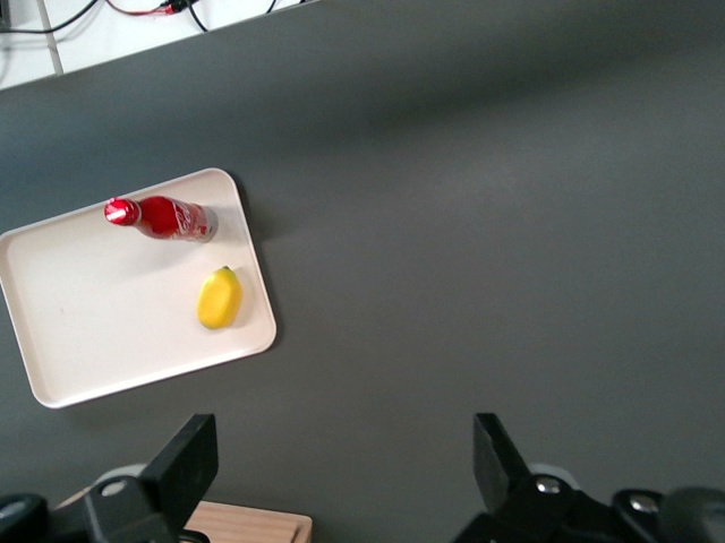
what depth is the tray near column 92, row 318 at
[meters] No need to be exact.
It's roughly 0.63 m from the lens.
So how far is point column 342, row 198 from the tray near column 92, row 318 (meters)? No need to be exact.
Close to 0.40 m.
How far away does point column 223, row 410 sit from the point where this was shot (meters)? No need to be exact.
Depth: 0.62 m.
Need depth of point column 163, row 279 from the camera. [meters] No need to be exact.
Point column 163, row 279 sits about 0.62 m away.
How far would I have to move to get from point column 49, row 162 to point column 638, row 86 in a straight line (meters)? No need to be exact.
Roughly 0.84 m in a straight line.
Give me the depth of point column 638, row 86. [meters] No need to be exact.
Roughly 0.58 m.
